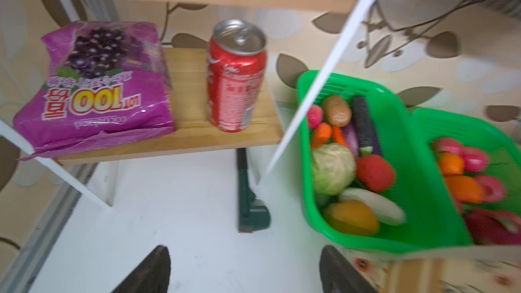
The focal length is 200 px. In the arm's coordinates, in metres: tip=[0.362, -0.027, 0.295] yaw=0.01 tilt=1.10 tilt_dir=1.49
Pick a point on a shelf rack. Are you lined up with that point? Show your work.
Shelf rack: pixel (190, 96)
Where the gripper would land if lowered vertically: (213, 285)
Gap right in the picture ≈ -0.063 m
Gap up in the picture ≈ 0.215 m
Picture right, in the arm's axes = (cos(yaw), sin(yaw)) = (cos(0.01), sin(0.01)) = (1.000, 0.010)
Picture up, in the arm's axes = (-sin(yaw), cos(yaw)) = (-0.010, 1.000)
Move = gap right × picture right + gap up × picture up = -0.063 × (1.000, 0.010) + 0.215 × (-0.010, 1.000) = (-0.065, 0.214) m
New position = tip + move = (0.362, -0.027) + (-0.065, 0.214) = (0.297, 0.187) m
Length of the move = √((-0.065)² + 0.214²) = 0.224 m
Lined up (within 0.02 m)? 0.224 ≥ 0.02, so no
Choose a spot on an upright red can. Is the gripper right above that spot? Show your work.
Upright red can: pixel (236, 75)
Where the gripper would land if lowered vertically: (213, 285)
Gap right in the picture ≈ -0.005 m, ignoring height (the point only appears right of the landing spot because of the viewpoint)
Gap up in the picture ≈ 0.148 m
Picture right, in the arm's axes = (cos(yaw), sin(yaw)) = (cos(0.01), sin(0.01)) = (1.000, 0.010)
Picture up, in the arm's axes = (-sin(yaw), cos(yaw)) = (-0.010, 1.000)
Move = gap right × picture right + gap up × picture up = -0.005 × (1.000, 0.010) + 0.148 × (-0.010, 1.000) = (-0.006, 0.148) m
New position = tip + move = (0.362, -0.027) + (-0.006, 0.148) = (0.356, 0.121) m
Length of the move = √((-0.006)² + 0.148²) = 0.148 m
Lined up (within 0.02 m)? 0.148 ≥ 0.02, so no
